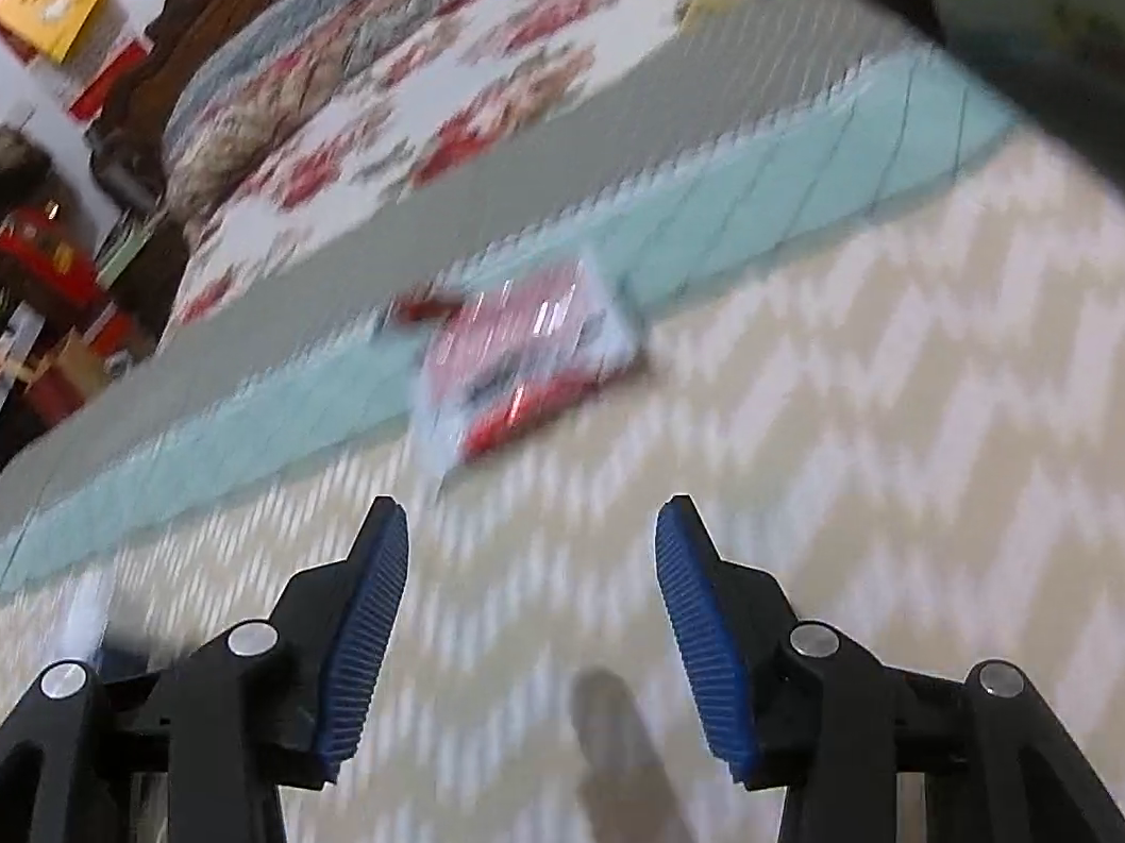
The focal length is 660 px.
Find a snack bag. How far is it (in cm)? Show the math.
Pixel: (525, 347)
Edge pixels: (412, 413), (613, 295)
Apparent size = sqrt((613 - 412)^2 + (413 - 295)^2) = 233 px
Actual size: about 8.5 cm
Depth = focal length * actual size / apparent size = 660 * 8.5 / 233 = 24.1 cm
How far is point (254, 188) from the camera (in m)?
1.147
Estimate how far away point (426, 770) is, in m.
0.145
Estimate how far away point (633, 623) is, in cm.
14.8
